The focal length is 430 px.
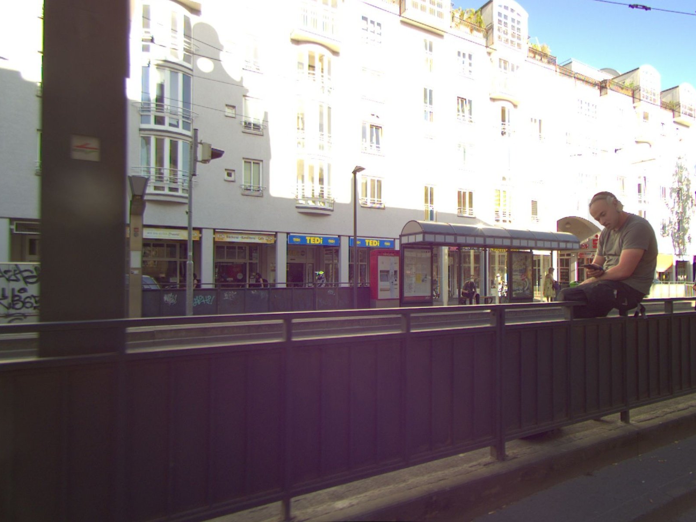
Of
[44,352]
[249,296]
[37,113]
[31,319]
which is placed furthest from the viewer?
[249,296]

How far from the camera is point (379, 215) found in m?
22.9

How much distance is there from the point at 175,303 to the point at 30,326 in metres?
2.96

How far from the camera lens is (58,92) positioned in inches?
70.0

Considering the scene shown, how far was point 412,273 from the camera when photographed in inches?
582

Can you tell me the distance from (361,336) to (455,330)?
8.70ft

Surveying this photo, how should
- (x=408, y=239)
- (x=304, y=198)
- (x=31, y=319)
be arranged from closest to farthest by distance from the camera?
(x=31, y=319)
(x=408, y=239)
(x=304, y=198)

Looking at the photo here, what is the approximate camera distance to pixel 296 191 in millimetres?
22031

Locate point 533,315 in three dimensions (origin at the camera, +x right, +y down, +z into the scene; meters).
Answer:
(6.47, 1.81, 14.51)

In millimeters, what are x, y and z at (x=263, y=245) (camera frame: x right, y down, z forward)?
(-4394, -755, 22904)

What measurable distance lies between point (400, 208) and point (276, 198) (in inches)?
277

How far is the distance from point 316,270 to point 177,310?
13.1 m

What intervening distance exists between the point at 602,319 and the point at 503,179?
25.7 m

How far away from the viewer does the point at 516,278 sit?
56.0 ft

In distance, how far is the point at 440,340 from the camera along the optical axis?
938 centimetres

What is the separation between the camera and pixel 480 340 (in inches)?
365

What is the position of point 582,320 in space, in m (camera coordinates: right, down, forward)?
(1.74, 0.42, 3.06)

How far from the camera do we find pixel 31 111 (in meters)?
1.73

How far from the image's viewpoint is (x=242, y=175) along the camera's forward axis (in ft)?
64.9

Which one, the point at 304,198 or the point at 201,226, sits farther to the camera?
the point at 304,198

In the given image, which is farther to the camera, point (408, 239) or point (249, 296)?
point (408, 239)

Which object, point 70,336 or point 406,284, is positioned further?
point 406,284

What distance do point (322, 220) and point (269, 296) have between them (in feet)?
30.4
